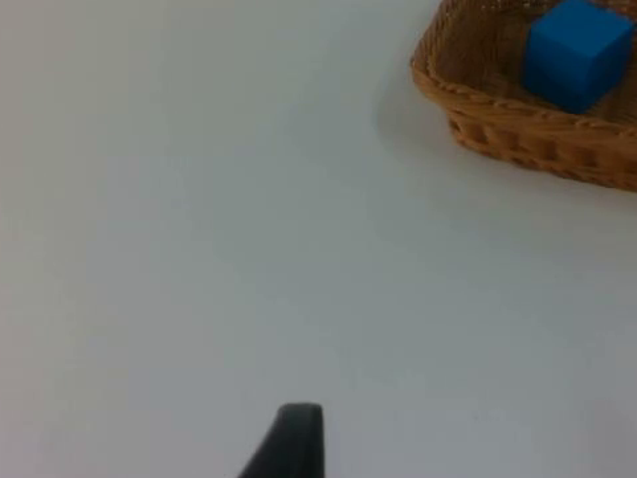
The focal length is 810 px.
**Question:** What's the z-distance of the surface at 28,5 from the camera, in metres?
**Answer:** Depth: 0.691 m.

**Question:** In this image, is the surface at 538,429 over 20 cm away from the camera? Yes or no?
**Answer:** Yes

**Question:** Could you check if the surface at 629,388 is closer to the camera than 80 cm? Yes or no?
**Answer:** Yes

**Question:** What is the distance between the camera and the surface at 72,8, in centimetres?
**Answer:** The surface at 72,8 sits about 68.6 cm away.

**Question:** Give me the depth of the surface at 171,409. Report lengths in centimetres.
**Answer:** It's 44.2 cm away.

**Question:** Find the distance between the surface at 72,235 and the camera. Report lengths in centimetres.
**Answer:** Estimated at 52.6 cm.

